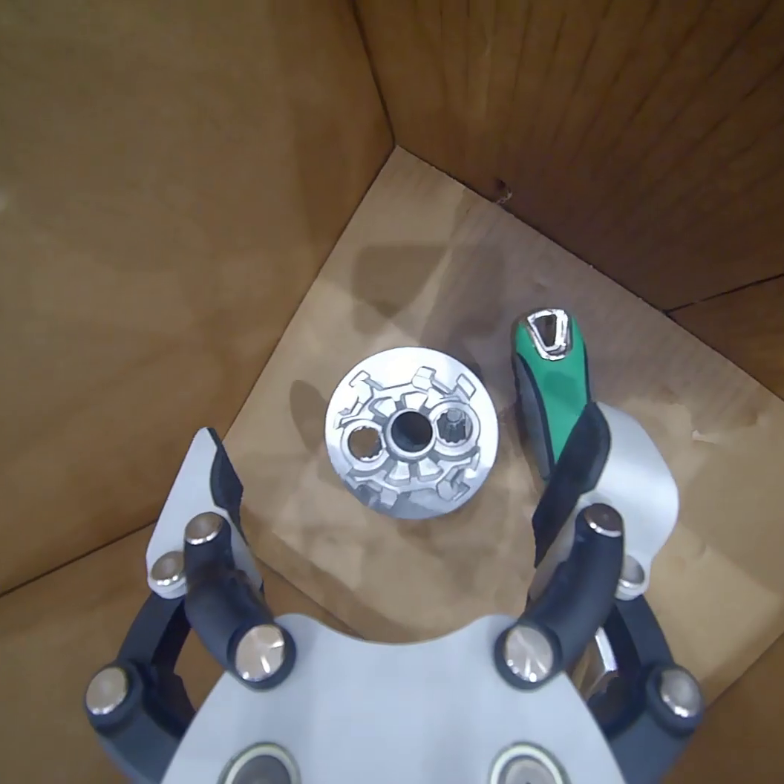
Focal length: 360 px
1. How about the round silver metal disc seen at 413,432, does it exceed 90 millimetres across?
No
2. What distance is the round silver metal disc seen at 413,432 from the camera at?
4.9 inches
